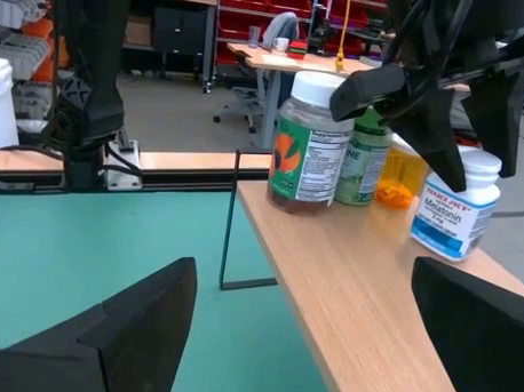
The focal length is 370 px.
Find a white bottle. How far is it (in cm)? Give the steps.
Position in the image: (453, 213)
Edge pixels: (425, 186), (489, 215)
Span in pixels = √((489 − 425)² + (215 − 186)²) = 70 px
Physical span ≈ 5.6 cm
Distance from the camera = focal length × physical span / span in pixels = 370 × 5.6 / 70 = 29.6 cm
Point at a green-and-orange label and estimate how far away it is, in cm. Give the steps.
Position in the image: (308, 154)
Edge pixels: (301, 200), (314, 130)
Span in pixels = √((314 − 301)² + (200 − 130)²) = 71 px
Physical span ≈ 6.1 cm
Distance from the camera = focal length × physical span / span in pixels = 370 × 6.1 / 71 = 31.8 cm
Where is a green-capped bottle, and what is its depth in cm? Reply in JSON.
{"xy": [370, 143], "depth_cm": 32.6}
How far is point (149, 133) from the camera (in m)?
2.908
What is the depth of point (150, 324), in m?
0.075
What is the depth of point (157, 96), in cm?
370.2
